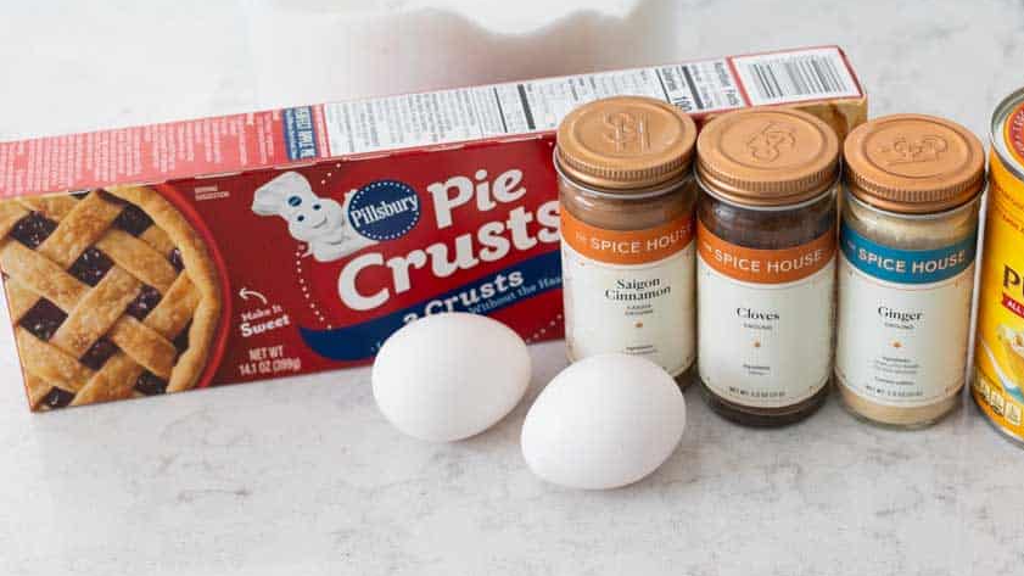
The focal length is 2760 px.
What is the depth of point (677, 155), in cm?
95.2
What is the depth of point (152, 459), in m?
0.990
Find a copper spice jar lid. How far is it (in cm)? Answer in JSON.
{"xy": [913, 165], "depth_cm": 94.6}
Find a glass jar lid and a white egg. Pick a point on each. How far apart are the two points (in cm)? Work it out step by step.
Glass jar lid: at (767, 157), depth: about 95.1 cm
White egg: at (604, 423), depth: about 94.2 cm
Gap across the image: about 10.7 cm
Depth gap = 95.1 - 94.2 = 0.9 cm
Distance = sqrt(gap across the image^2 + depth gap^2) = sqrt(10.7^2 + 0.9^2) = 10.7 cm
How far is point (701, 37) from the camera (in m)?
1.237
